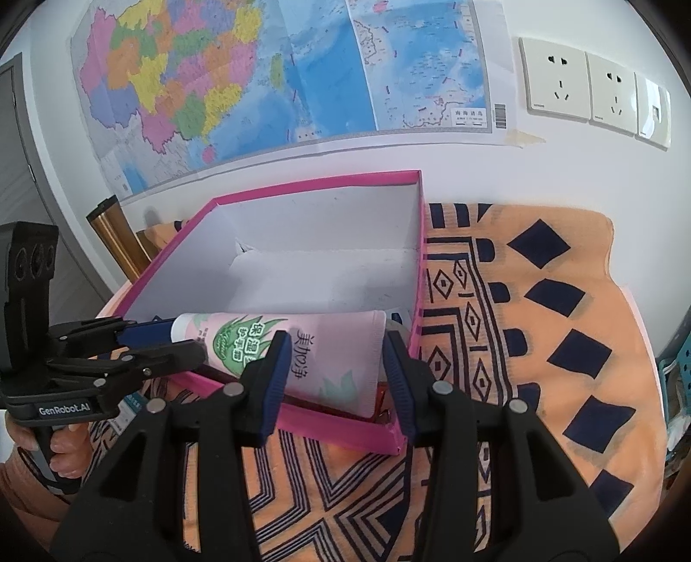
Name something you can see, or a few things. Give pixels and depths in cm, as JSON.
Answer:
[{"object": "wall map", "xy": [281, 74], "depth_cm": 25.4}, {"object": "orange patterned cloth", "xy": [540, 346], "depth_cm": 18.6}]

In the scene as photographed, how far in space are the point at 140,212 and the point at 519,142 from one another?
80.3 centimetres

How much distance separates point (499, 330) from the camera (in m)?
0.215

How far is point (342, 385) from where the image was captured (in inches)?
4.63

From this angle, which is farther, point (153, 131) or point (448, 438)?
point (153, 131)

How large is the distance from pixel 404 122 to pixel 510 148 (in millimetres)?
125

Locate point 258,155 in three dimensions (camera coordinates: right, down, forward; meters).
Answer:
(-0.111, -0.166, 0.346)

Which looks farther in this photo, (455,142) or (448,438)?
(455,142)

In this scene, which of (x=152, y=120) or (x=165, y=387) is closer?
(x=165, y=387)

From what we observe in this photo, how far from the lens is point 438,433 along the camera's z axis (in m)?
0.062

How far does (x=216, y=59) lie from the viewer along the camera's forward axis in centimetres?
25.2

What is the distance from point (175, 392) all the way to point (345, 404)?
24.2 cm

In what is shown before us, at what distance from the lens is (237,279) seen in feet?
1.206

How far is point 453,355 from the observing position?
0.214 meters

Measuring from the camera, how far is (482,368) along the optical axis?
0.636 ft

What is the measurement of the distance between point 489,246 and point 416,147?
145 millimetres

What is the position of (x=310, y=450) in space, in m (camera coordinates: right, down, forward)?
(-0.020, 0.145, 0.180)

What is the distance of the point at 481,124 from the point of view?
22.1cm
